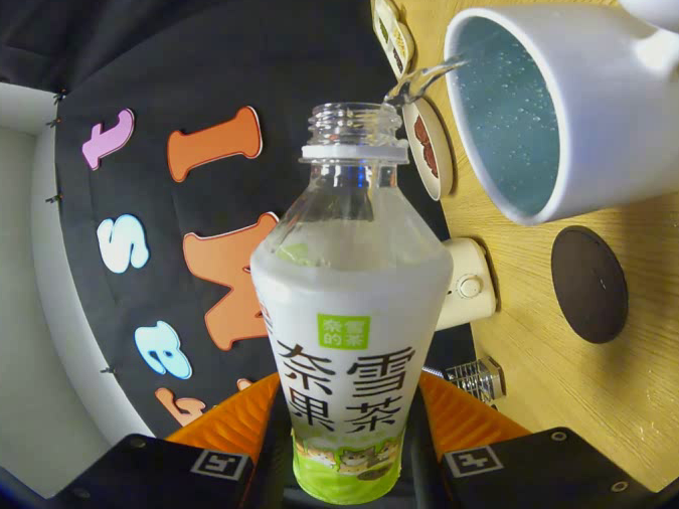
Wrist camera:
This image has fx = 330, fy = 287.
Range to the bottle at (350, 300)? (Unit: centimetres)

The camera is 7.6 centimetres from the bottle at (350, 300).

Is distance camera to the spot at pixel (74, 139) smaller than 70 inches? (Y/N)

Y

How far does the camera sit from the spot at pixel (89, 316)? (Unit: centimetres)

I'd say 102.8 centimetres.

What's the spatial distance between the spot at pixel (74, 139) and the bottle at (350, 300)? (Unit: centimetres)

It's about 148.8 centimetres.

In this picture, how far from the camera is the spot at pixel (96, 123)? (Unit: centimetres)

Roughly 89.4 centimetres from the viewpoint.

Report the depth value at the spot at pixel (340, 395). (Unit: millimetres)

The spot at pixel (340, 395) sits about 93 millimetres away.

